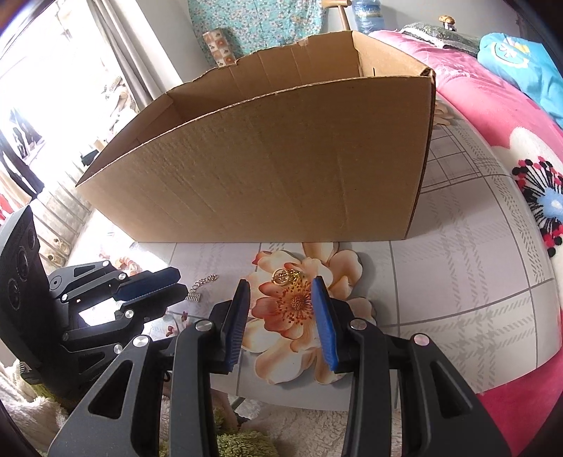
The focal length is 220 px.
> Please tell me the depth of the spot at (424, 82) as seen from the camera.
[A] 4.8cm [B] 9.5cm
A
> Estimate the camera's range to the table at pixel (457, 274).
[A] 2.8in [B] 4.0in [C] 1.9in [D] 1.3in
B
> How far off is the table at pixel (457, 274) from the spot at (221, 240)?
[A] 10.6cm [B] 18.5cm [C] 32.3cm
B
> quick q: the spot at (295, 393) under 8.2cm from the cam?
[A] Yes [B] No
B
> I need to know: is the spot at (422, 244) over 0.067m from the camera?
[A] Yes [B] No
A
